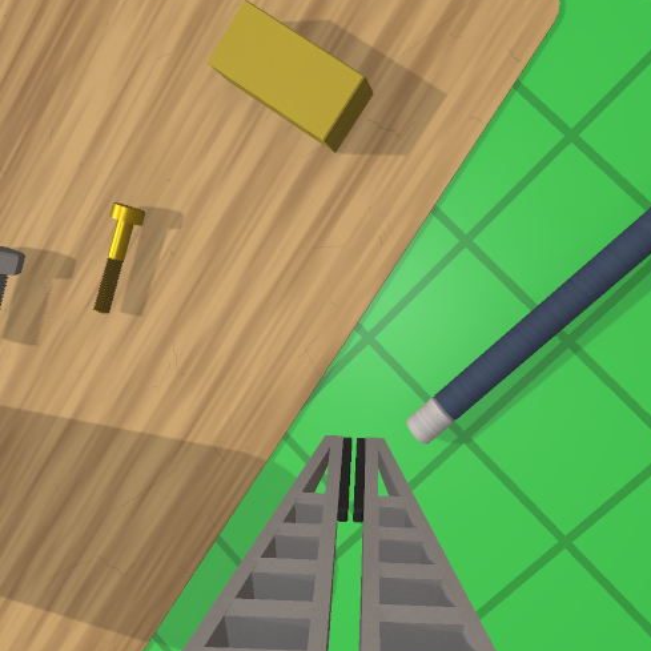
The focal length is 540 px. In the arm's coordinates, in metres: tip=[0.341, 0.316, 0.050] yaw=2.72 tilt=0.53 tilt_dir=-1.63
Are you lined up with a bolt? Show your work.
Bolt: pixel (117, 253)
Where the gripper would land: (395, 390)
Offset right in the picture ≈ -0.106 m
Offset up in the picture ≈ 0.043 m
Picture right, in the arm's axes = (cos(yaw), sin(yaw)) = (cos(2.72), sin(2.72)) = (-0.912, 0.409)
Picture up, in the arm's axes = (-sin(yaw), cos(yaw)) = (-0.409, -0.912)
Move = offset right × picture right + offset up × picture up = -0.106 × (-0.912, 0.409) + 0.043 × (-0.409, -0.912) = (0.079, -0.083) m
New position = tip + move = (0.341, 0.316) + (0.079, -0.083) = (0.420, 0.233) m
Distance to move = √(0.079² + (-0.083)²) = 0.115 m
Lined up (within 0.02 m)? 0.115 ≥ 0.02, so no
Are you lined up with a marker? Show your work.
Marker: pixel (573, 297)
Where the gripper would land: (395, 390)
Offset right in the picture ≈ 0.056 m
Offset up in the picture ≈ 0.036 m
Picture right, in the arm's axes = (cos(yaw), sin(yaw)) = (cos(2.72), sin(2.72)) = (-0.912, 0.409)
Picture up, in the arm's axes = (-sin(yaw), cos(yaw)) = (-0.409, -0.912)
Move = offset right × picture right + offset up × picture up = 0.056 × (-0.912, 0.409) + 0.036 × (-0.409, -0.912) = (-0.066, -0.010) m
New position = tip + move = (0.341, 0.316) + (-0.066, -0.010) = (0.275, 0.306) m
Distance to move = √((-0.066)² + (-0.010)²) = 0.067 m
Lined up (within 0.02 m)? 0.067 ≥ 0.02, so no
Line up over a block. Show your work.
Block: pixel (292, 76)
Where the gripper would land: (395, 390)
Offset right in the picture ≈ -0.038 m
Offset up in the picture ≈ 0.105 m
Picture right, in the arm's axes = (cos(yaw), sin(yaw)) = (cos(2.72), sin(2.72)) = (-0.912, 0.409)
Picture up, in the arm's axes = (-sin(yaw), cos(yaw)) = (-0.409, -0.912)
Move = offset right × picture right + offset up × picture up = -0.038 × (-0.912, 0.409) + 0.105 × (-0.409, -0.912) = (-0.008, -0.111) m
New position = tip + move = (0.341, 0.316) + (-0.008, -0.111) = (0.333, 0.205) m
Distance to move = √((-0.008)² + (-0.111)²) = 0.111 m
Lined up before moving (within 0.02 m)? 0.111 ≥ 0.02, so no
